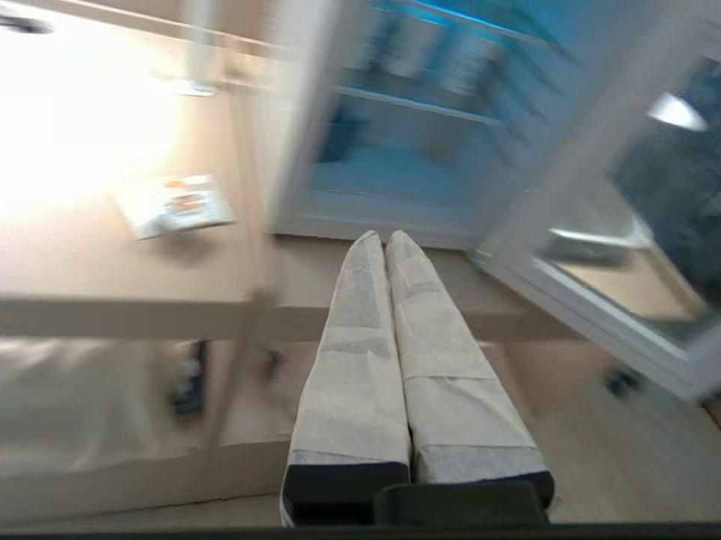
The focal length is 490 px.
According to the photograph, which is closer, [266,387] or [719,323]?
[719,323]

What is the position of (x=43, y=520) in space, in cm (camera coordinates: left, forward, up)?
(67.5, 100.3, -53.3)

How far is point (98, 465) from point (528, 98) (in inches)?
38.10

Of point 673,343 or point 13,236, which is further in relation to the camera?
point 673,343

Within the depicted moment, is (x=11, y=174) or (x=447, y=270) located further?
(x=447, y=270)

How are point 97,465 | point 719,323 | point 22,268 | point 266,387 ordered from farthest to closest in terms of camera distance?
point 266,387 > point 97,465 > point 719,323 > point 22,268

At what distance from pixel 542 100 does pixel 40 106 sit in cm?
73.8

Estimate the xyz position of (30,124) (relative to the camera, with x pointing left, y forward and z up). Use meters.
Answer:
(0.484, 0.700, 0.214)

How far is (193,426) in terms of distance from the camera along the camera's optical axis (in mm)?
974

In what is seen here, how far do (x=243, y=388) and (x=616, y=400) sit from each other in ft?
5.66

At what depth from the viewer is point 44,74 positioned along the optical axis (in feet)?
2.58

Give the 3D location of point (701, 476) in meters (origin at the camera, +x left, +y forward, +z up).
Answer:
(-1.388, 2.031, -0.846)

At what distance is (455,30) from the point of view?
27.06 inches

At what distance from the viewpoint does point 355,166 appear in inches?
31.66

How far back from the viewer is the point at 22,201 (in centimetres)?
60.3

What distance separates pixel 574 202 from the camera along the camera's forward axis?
702mm

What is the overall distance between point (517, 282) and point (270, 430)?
0.60 metres

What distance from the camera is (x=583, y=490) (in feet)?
5.92

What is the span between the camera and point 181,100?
2.825 ft

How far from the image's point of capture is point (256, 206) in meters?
0.70

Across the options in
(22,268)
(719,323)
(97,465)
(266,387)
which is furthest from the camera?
(266,387)

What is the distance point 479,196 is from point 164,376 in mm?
655

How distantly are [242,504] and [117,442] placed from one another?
488 millimetres
